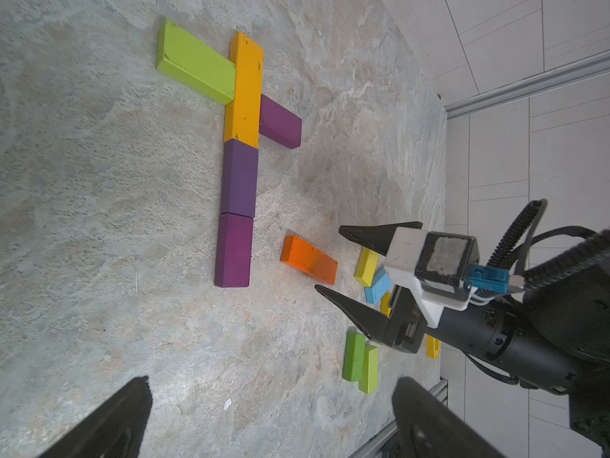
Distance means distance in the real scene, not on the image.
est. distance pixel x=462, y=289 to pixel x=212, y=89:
223 millimeters
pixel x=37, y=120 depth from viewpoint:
128 millimeters
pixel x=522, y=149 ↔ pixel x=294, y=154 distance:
712 millimeters
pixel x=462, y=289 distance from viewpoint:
167 millimeters
